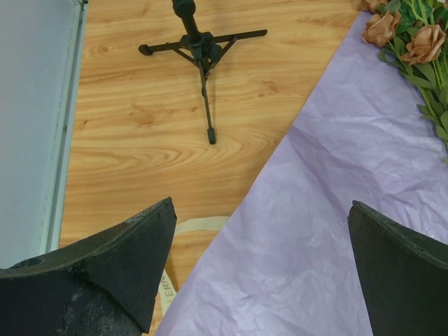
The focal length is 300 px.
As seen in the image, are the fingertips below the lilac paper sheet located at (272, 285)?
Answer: no
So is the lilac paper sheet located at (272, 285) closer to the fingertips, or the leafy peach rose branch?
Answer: the lilac paper sheet
